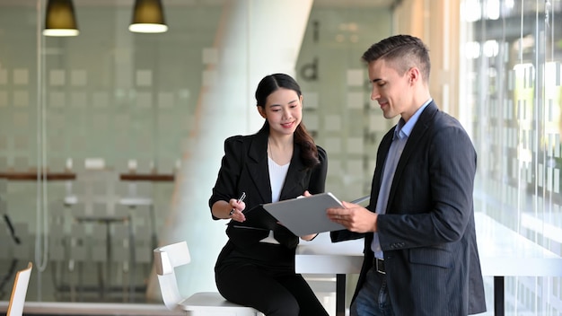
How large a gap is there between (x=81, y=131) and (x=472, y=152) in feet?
13.7

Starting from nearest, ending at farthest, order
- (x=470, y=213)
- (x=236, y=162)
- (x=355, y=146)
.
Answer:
(x=470, y=213) < (x=236, y=162) < (x=355, y=146)

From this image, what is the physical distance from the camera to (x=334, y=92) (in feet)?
19.4

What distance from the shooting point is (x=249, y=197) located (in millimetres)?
3352

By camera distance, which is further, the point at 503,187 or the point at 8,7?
the point at 8,7

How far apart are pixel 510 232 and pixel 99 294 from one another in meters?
3.54

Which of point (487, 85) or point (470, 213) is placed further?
point (487, 85)

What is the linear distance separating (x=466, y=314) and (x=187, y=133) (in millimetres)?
3811

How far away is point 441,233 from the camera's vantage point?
2.41 metres

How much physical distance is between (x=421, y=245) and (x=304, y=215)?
415 millimetres

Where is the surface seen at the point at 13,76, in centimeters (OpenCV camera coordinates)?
(-199, -60, 613)

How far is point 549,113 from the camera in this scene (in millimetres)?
3271

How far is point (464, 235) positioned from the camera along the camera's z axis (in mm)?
2510

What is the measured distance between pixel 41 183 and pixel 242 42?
1832 mm

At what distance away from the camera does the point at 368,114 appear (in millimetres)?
5895

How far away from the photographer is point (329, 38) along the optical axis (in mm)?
5879

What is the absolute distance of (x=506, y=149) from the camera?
416 centimetres

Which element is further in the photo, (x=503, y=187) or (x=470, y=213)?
(x=503, y=187)

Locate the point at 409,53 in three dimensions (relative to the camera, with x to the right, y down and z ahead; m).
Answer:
(0.40, -0.32, 2.54)

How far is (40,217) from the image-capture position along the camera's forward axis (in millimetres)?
6164

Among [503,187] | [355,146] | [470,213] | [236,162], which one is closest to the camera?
[470,213]

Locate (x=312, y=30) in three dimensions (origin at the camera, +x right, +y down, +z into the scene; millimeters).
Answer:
(227, -904, 5887)

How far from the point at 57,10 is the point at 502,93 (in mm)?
3408
